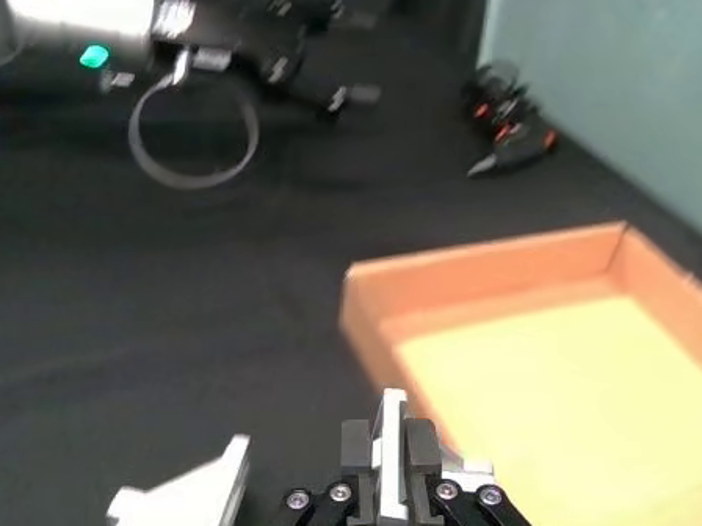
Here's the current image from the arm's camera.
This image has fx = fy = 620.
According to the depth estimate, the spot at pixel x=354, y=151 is 52.5 cm from the camera.
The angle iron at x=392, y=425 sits 15.8 cm from the camera.
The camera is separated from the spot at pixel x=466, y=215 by 47.1 cm.
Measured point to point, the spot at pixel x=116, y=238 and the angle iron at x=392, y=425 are 29.2 cm apart.
